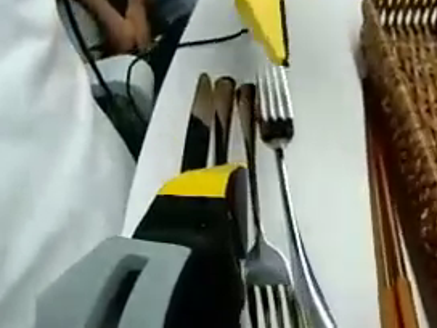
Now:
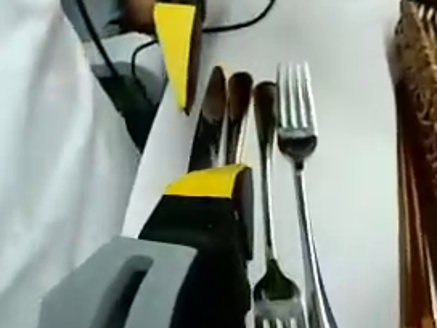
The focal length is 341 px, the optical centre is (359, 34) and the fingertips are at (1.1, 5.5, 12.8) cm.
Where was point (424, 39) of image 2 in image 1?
[383, 36]
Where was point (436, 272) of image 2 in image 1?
[406, 236]
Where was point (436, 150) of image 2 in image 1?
[397, 130]
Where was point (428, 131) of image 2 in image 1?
[389, 115]
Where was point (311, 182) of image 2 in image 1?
[291, 166]
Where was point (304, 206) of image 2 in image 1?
[285, 186]
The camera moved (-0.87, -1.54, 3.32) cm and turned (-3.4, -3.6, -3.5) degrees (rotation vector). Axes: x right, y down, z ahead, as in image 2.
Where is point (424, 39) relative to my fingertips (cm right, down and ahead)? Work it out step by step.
Match in image 1: (383, 36)
Lens distortion: small
Without the rotation = (383, 36) rotated by (3.4, 3.6, 3.5) degrees = (405, 18)
Parallax in y = 18 - 39 = -21 px
Pixels from centre = 18 - 34 = -16 px
Depth = (focal length · move down - pixels from centre · move ahead) / parallax = (341 · (-1.54) - (-16) · 3.32) / (-21) = (-525.14 - (-53.12)) / (-21) = -472.02 / (-21) = 22.5 cm
Right of the camera = (x - centre x) · depth / focal length = (424 - 359) · 22.5 / 341 = 4.3 cm
Down from the camera = (y - centre y) · depth / focal length = (39 - 34) · 22.5 / 341 = 0.3 cm
Offset = (right, down, depth) - fingertips = (4.3, 0.3, 22.5) - (1.1, 5.5, 12.8) = (3.2, -5.2, 9.7) cm
If I closed now, would that point be between the fingertips? no
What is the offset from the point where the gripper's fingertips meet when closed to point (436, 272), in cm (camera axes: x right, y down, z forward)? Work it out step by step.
Match in image 1: (406, 236)
Lens distortion: too large to triangulate
Estimated depth ≈ 14.4 cm
Right of the camera ≈ 4.0 cm
Down from the camera ≈ 12.5 cm
Offset = (right, down, depth) - fingertips = (4.0, 12.5, 14.4) - (1.1, 5.5, 12.8) = (2.9, 7.0, 1.6) cm
If I closed now, would that point be between the fingertips? no
